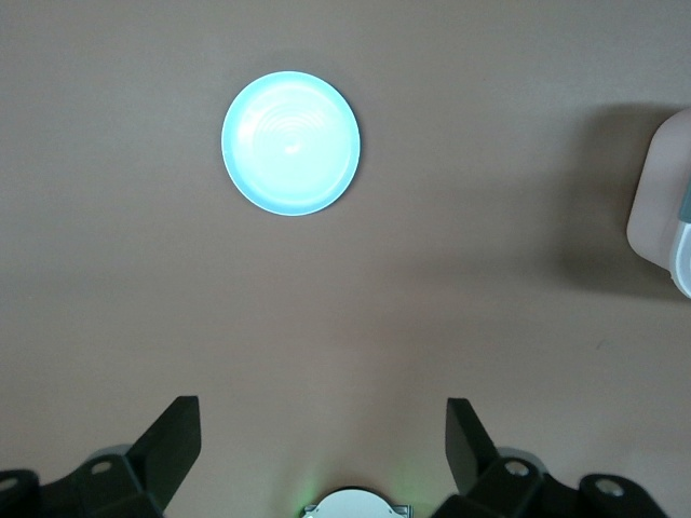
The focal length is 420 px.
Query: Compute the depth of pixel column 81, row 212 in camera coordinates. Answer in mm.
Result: Around 609 mm.
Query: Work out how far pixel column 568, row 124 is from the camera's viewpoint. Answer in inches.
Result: Around 21.4 in.
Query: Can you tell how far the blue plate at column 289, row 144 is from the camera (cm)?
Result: Around 56.0 cm.
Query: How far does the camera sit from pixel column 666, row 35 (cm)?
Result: Around 51.0 cm.
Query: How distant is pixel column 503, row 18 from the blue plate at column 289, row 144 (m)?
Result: Around 0.310 m.
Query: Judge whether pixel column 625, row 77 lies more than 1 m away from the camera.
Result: No.
